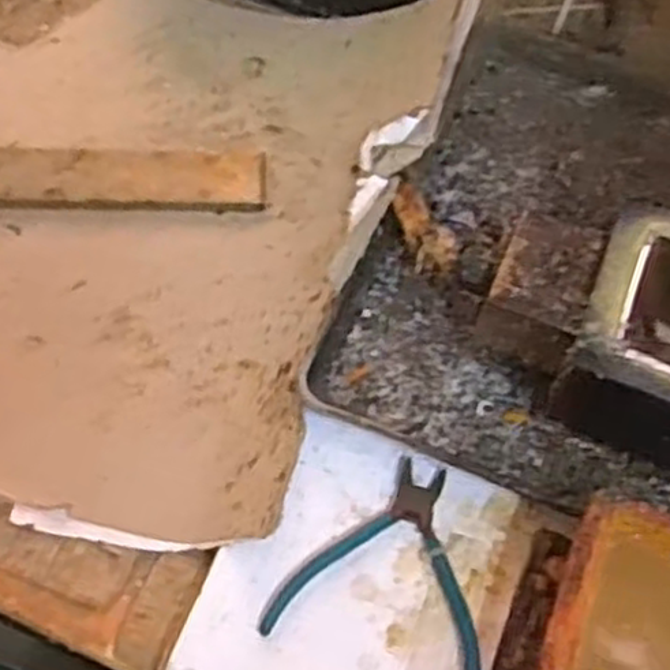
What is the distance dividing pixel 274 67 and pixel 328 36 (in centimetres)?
5.2

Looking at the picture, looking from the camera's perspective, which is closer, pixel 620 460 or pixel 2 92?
pixel 620 460

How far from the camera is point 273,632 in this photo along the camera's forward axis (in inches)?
21.27

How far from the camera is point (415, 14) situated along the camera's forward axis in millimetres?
780

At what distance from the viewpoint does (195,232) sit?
0.723 metres

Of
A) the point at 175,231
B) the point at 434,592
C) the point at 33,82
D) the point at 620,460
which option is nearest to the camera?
the point at 434,592

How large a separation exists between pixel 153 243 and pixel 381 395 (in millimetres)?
215

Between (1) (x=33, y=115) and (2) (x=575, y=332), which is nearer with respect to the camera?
(2) (x=575, y=332)

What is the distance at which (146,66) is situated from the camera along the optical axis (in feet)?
2.698

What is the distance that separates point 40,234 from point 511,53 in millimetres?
410

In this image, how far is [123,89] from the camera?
810 mm

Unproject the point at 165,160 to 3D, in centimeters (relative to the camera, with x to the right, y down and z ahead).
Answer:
(-13.2, -13.6, 74.8)

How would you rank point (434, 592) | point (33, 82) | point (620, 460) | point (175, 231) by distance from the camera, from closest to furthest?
1. point (434, 592)
2. point (620, 460)
3. point (175, 231)
4. point (33, 82)

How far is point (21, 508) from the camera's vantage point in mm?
592

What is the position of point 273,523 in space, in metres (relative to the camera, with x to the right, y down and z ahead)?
(-0.037, 0.113, 0.564)

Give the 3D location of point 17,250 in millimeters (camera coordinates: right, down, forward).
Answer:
(-236, -63, 702)

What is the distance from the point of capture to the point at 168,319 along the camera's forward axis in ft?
2.247

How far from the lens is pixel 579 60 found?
82.0 centimetres

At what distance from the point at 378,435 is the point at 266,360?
10.4 centimetres

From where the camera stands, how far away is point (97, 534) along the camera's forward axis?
23.23 inches

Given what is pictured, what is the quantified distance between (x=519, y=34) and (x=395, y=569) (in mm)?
479

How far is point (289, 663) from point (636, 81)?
0.558 metres
